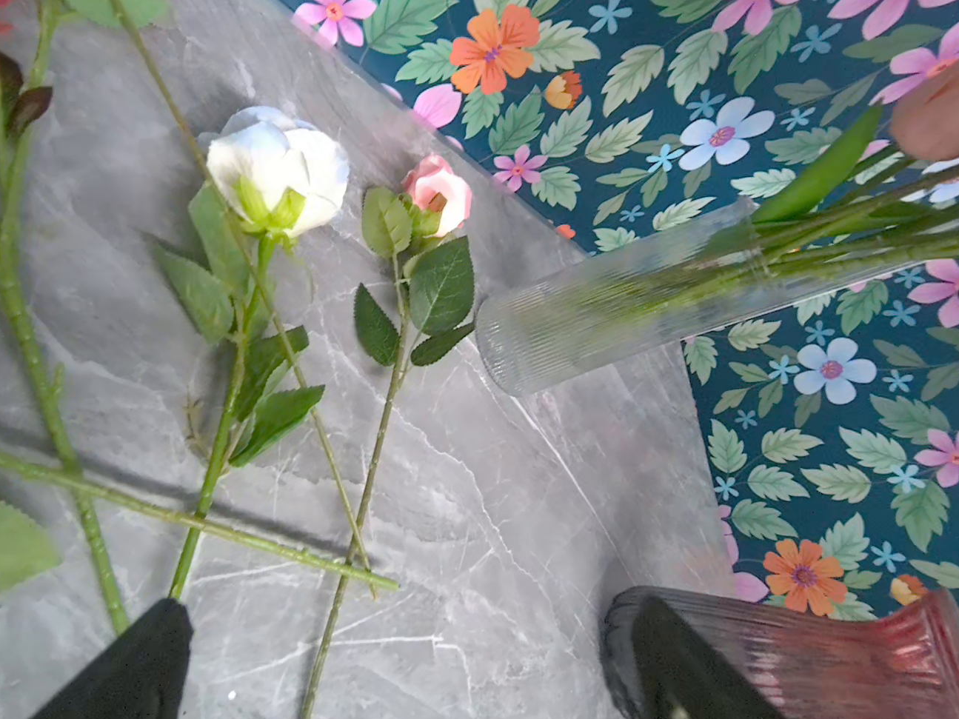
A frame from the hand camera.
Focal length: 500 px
Prompt: farther from camera: the white rose at x=267, y=147 or the vase at x=687, y=280?
[a] the white rose
[b] the vase
Response: [b] the vase

Prompt: Quick check: width of the white rose at x=267, y=147?
[a] 3.6 inches
[b] 2.4 inches
[c] 5.4 inches
Response: [b] 2.4 inches

Prompt: If you stretched a string from the pink bud at x=958, y=107 straight to the vase at x=687, y=280, how long would it be?
[a] 25.2 inches
[b] 11.9 inches
[c] 5.6 inches
Response: [c] 5.6 inches

